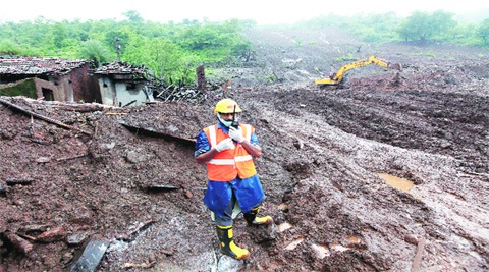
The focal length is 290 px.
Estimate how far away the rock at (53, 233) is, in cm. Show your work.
Opposite edges: (38, 241), (65, 229)
Physical size ≈ 32.6 cm
Size in the image = sqrt((65 - 38)^2 + (241 - 229)^2) = 30 px
Depth = focal length * physical size / size in the image = 290 * 32.6 / 30 = 315.1 cm
